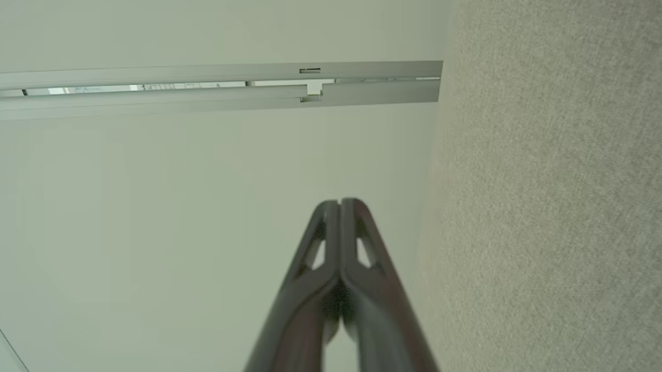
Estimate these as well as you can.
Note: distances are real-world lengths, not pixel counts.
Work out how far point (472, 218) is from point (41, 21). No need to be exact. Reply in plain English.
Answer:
685 millimetres
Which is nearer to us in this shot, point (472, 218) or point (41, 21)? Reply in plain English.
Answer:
Point (472, 218), by the look of it.
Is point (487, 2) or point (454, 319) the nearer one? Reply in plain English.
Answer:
Point (487, 2) is closer.
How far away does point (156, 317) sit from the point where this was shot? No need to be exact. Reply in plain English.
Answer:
I'd say 1019 millimetres.
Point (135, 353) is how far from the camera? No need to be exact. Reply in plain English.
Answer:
1083 millimetres, roughly.
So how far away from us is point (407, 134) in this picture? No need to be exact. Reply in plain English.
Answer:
Maybe 789 millimetres.
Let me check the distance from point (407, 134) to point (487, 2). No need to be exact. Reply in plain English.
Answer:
Roughly 500 millimetres.
